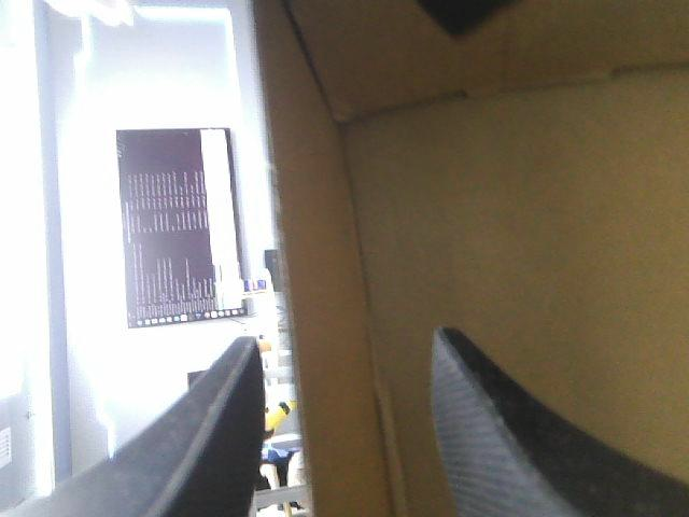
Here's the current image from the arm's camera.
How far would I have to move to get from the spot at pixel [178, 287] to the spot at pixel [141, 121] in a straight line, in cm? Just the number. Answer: 123.9
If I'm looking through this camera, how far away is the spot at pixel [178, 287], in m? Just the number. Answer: 3.789
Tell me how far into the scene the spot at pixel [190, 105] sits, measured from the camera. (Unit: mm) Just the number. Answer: 4011
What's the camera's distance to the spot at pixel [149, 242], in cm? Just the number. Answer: 374.4
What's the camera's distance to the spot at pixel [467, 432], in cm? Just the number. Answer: 9.1
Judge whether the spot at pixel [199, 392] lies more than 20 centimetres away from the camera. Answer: No.
